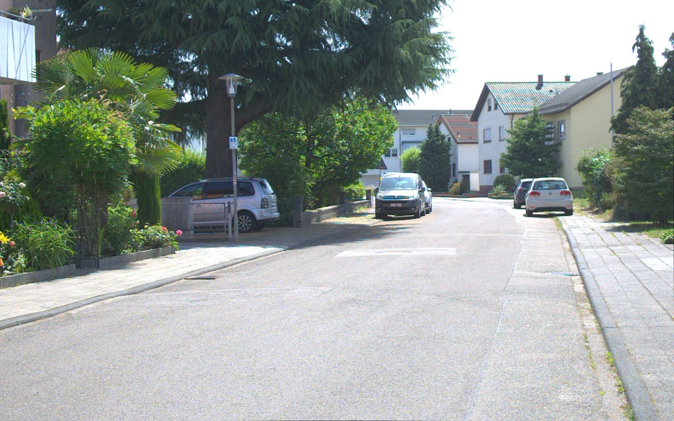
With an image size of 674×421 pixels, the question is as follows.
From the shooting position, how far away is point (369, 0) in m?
31.8

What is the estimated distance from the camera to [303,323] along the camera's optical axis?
12624 millimetres

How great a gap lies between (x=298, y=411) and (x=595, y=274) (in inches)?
451

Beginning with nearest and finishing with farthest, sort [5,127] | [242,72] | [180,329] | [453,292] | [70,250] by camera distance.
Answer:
[180,329], [453,292], [70,250], [5,127], [242,72]

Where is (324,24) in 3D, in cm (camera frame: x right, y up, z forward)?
(-29, 489, 3255)

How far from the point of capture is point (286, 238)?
31683 millimetres

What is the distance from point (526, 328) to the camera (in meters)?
12.4

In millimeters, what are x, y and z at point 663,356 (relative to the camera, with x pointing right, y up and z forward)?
(2825, -1277, 10315)

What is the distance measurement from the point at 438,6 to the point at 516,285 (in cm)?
2143

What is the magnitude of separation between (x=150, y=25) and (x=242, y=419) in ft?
91.5

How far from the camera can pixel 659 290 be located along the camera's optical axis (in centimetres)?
1564

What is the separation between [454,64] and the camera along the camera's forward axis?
4000cm

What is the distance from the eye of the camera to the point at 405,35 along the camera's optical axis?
33.3 m

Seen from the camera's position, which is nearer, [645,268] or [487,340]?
[487,340]

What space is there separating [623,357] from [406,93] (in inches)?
1028

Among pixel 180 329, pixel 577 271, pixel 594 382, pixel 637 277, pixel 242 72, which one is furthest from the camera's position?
pixel 242 72

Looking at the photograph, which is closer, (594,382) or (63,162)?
(594,382)

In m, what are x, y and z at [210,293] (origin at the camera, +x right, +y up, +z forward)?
(-1.71, -1.20, 16.65)

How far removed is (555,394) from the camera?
28.1 ft

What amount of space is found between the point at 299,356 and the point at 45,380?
7.12 ft

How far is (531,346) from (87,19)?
92.8 feet

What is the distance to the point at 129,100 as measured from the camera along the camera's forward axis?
23.1 metres

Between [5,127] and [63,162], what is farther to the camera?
[5,127]
